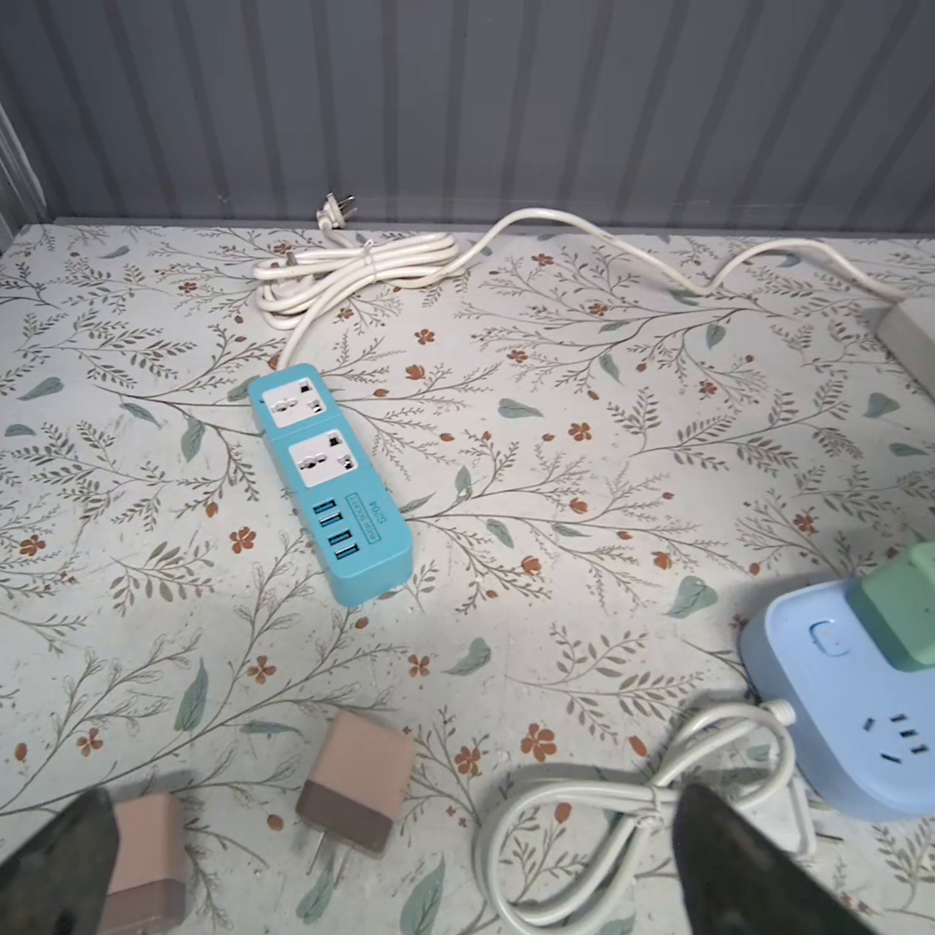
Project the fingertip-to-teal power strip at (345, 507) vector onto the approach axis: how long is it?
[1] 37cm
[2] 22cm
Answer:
2
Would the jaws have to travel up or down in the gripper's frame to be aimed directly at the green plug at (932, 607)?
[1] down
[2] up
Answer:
1
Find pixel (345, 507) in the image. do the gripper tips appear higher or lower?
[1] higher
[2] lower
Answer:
2
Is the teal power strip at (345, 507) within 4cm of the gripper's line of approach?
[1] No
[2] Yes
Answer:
1
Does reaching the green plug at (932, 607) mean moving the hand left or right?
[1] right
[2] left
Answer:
1
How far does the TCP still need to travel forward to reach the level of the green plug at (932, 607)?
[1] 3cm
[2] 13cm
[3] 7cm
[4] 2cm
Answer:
2
